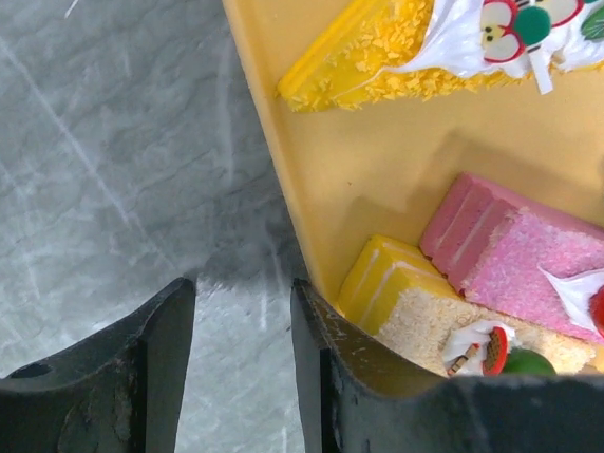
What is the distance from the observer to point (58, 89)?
119 millimetres

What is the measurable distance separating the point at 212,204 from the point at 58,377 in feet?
0.258

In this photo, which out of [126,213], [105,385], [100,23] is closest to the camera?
[105,385]

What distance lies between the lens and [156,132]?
128mm

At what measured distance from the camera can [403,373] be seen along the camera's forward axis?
77 mm

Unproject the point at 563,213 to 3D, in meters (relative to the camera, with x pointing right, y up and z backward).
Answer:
(0.078, 0.004, -0.144)

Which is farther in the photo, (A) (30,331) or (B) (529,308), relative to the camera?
(A) (30,331)

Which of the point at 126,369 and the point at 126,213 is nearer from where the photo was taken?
the point at 126,369

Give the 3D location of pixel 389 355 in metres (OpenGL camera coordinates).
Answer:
(0.016, -0.024, -0.087)

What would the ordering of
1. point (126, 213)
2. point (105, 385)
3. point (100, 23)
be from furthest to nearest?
1. point (126, 213)
2. point (100, 23)
3. point (105, 385)

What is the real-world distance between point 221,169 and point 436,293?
0.069 meters

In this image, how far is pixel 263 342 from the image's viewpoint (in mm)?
163

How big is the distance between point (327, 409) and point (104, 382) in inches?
1.36

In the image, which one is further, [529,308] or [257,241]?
[257,241]

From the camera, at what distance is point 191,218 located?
0.140 meters

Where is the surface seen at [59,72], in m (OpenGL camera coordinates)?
(-0.065, 0.042, -0.117)

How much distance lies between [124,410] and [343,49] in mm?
91

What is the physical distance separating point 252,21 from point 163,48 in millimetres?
25

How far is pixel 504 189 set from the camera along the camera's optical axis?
140 mm

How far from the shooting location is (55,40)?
0.114 meters

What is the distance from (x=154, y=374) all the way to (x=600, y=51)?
127 mm

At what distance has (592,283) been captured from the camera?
121 mm

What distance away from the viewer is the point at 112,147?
127 mm
